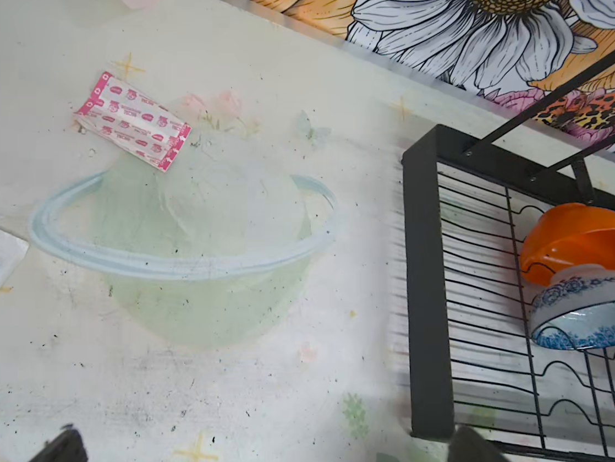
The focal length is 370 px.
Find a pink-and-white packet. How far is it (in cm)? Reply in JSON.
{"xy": [119, 111], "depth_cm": 33.5}
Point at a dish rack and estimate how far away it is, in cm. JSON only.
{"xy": [563, 405], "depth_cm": 41.0}
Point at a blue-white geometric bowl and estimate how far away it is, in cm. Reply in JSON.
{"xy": [581, 325], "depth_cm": 39.1}
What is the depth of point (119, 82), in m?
0.34
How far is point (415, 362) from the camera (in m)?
0.33
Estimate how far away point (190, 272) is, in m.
0.32
